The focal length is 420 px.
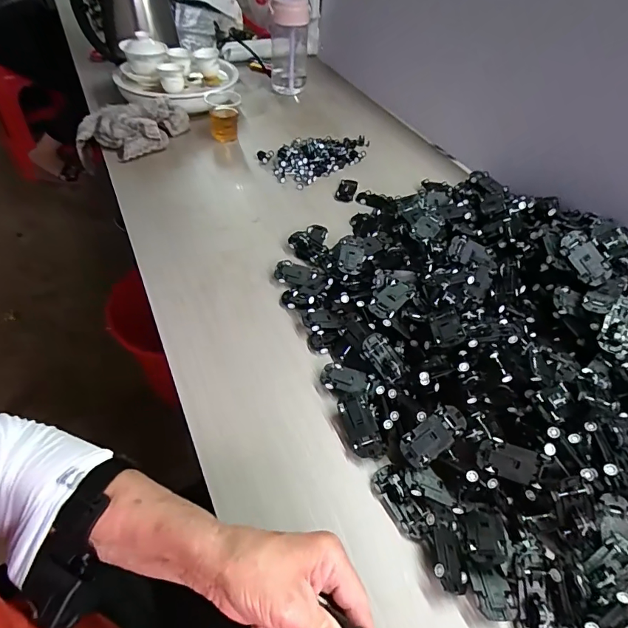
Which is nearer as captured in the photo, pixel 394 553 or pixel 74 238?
pixel 394 553

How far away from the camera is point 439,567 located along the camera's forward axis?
0.331 meters

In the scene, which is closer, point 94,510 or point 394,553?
point 94,510

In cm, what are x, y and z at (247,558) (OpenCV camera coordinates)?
(-4.3, 15.6, 26.9)

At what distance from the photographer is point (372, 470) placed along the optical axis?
0.400m

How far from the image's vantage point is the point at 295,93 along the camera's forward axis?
96.0 cm

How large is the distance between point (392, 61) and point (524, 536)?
1117mm

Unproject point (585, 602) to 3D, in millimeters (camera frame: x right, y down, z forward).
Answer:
(204, 217, 317)

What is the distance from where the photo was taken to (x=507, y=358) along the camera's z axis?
1.268 feet

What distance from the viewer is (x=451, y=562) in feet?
1.116

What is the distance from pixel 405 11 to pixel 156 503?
1.142 m

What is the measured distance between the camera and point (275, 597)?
0.257 meters

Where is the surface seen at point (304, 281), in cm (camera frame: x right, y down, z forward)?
(-1.2, -4.2, 55.1)

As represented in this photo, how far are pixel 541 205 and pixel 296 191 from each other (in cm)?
37.0

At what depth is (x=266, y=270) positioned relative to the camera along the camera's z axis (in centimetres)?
56.9

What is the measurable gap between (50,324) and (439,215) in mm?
1346

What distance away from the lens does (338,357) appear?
482 millimetres

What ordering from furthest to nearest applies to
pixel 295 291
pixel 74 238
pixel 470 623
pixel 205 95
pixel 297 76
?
pixel 74 238 → pixel 297 76 → pixel 205 95 → pixel 295 291 → pixel 470 623

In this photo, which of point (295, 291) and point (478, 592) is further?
point (295, 291)

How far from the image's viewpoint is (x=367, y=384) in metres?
0.449

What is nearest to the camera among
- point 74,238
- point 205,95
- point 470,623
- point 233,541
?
point 233,541

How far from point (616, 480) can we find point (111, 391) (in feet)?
4.152

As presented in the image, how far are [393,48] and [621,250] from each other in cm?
84.2
